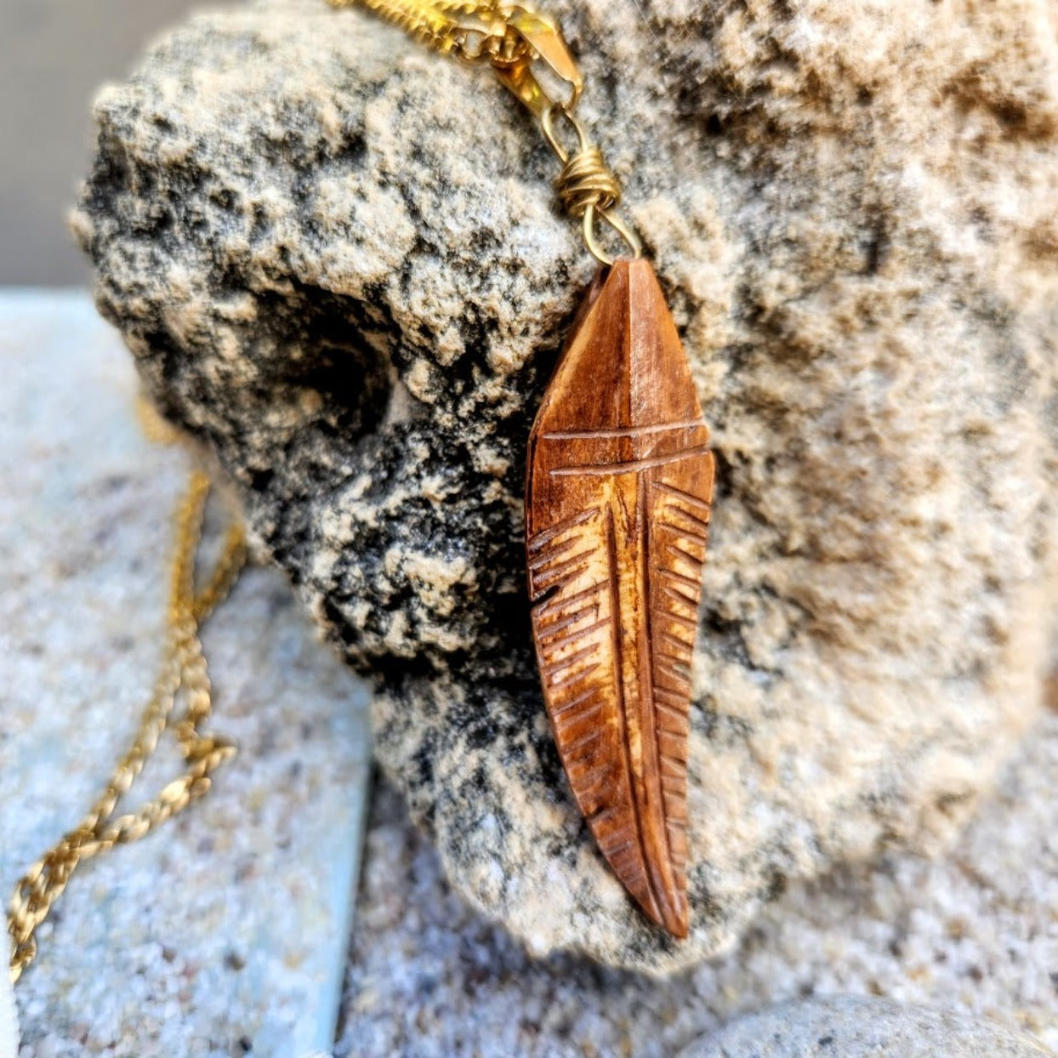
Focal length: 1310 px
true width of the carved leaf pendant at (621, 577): 1.2 cm
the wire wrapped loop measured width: 0.4 cm
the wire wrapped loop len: 1.2 cm
